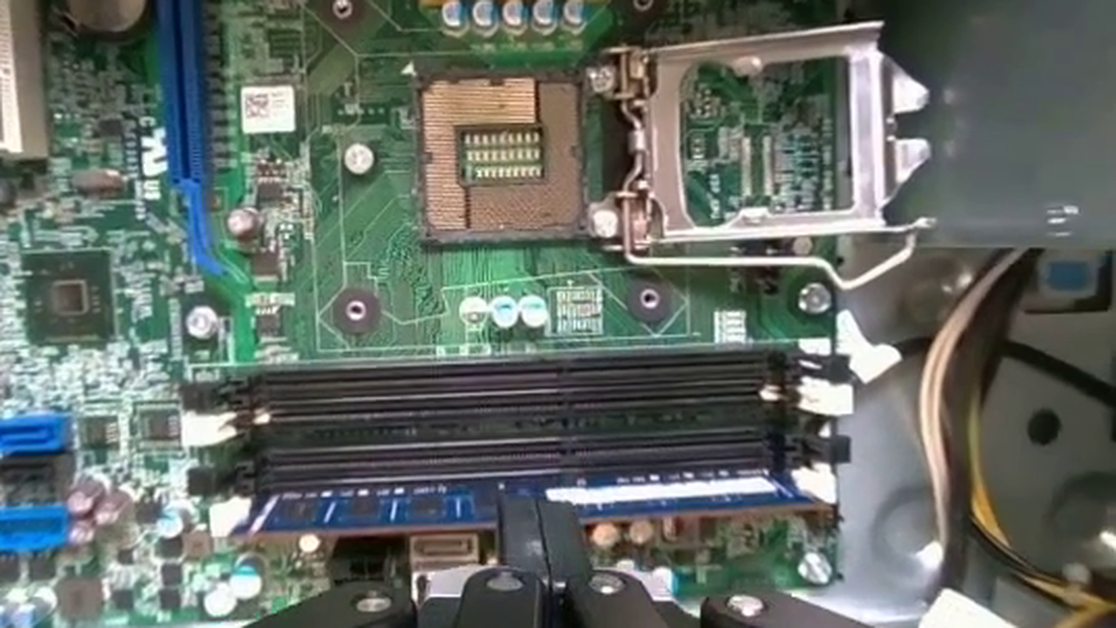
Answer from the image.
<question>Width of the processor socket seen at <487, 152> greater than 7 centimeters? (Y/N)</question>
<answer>N</answer>
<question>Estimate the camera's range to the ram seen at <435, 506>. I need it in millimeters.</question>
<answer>It's roughly 196 millimeters from the lens.</answer>
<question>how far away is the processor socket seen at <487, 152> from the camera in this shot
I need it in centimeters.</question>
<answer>The processor socket seen at <487, 152> sits about 20.5 centimeters away.</answer>
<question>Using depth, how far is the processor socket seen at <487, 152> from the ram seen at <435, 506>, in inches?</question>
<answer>Around 3.4 inches, point to point.</answer>
